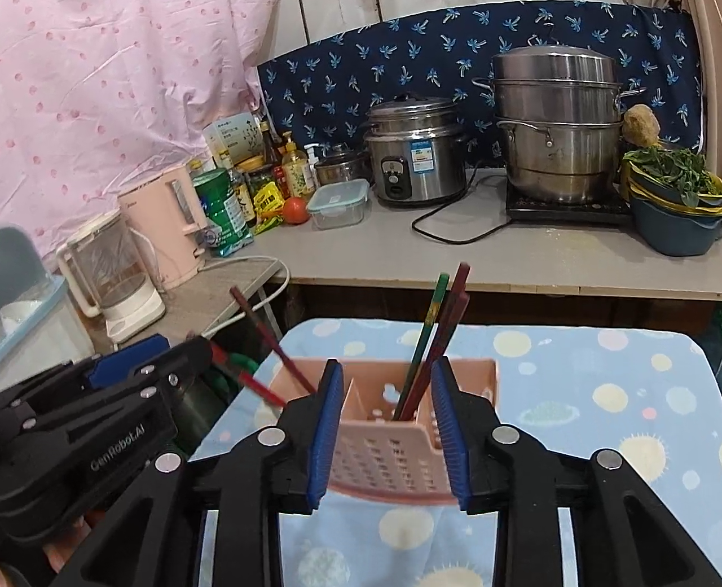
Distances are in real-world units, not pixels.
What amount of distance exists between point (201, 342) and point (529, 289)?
1.597 feet

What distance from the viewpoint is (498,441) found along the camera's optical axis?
74mm

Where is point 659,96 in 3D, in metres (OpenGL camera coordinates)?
(0.784, 0.527, -0.557)

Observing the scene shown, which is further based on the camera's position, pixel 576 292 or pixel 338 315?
pixel 338 315

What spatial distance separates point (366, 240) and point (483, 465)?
698mm

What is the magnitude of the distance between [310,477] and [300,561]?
0.981 ft

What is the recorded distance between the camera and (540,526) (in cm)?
4.9

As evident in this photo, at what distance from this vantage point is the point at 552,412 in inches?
13.40

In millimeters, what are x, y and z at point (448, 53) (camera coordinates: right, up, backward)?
(236, 683, -804)

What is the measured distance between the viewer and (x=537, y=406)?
355mm

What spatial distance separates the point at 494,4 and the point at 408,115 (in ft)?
1.51

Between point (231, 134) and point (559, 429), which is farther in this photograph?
point (231, 134)

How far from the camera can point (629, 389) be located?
12.76 inches

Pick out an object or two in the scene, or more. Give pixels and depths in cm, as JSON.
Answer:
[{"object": "pink slotted utensil caddy", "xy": [478, 373], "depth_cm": 26.5}]

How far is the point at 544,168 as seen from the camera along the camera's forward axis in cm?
58.8

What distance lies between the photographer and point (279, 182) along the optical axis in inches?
40.28

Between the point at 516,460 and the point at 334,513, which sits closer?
the point at 516,460

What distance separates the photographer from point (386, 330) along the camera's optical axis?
0.55 metres
